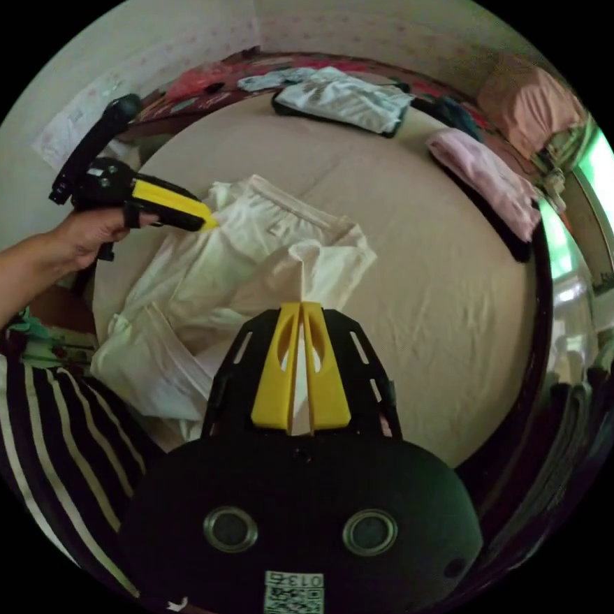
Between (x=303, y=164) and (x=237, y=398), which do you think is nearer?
(x=237, y=398)

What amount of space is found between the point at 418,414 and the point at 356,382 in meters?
0.227

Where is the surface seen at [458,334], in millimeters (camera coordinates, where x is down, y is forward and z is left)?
(39, 238, -224)

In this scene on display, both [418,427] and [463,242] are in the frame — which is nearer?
[418,427]

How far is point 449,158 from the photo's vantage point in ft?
0.906

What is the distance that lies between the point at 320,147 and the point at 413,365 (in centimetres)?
43.9

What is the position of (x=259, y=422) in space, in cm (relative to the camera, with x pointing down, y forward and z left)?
(3.8, 5.8, 1.6)

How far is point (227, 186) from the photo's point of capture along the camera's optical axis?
0.995 feet

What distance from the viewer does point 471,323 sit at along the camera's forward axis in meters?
0.241

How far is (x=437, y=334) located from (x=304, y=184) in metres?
0.321

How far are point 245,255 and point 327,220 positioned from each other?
0.135 m

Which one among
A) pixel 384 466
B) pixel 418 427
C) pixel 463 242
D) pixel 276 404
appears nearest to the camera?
pixel 384 466

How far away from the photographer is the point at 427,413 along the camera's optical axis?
0.709 feet

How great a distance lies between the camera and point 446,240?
0.273m

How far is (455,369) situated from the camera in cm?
22.8

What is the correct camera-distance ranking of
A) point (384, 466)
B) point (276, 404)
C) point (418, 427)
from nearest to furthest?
point (384, 466) < point (276, 404) < point (418, 427)

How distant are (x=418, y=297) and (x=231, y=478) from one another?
286mm

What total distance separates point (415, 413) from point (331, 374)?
22.8 centimetres

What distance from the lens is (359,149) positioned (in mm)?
328

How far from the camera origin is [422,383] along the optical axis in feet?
0.742

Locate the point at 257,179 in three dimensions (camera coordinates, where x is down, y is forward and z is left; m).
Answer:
(-0.233, 0.307, 0.089)

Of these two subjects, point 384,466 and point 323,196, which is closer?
point 384,466

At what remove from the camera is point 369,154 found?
0.324 m
